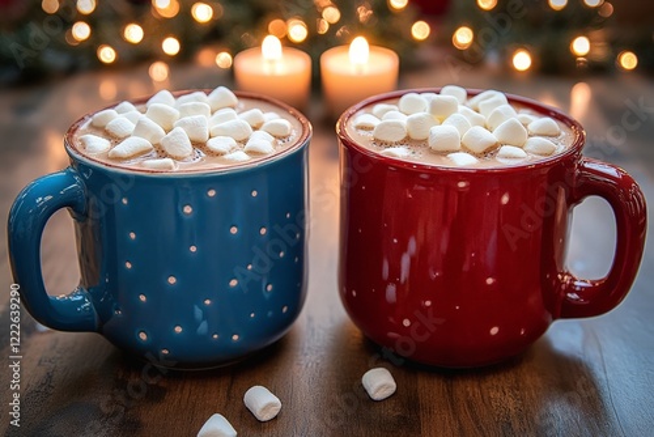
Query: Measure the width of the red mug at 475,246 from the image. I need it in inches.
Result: 5 inches
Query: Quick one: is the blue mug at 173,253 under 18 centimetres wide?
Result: yes
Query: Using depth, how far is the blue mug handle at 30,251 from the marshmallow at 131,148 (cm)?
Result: 6 centimetres
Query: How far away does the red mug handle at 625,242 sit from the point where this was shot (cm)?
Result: 50 centimetres
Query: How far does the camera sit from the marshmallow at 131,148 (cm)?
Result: 48 centimetres
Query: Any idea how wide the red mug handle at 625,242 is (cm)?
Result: 3 centimetres
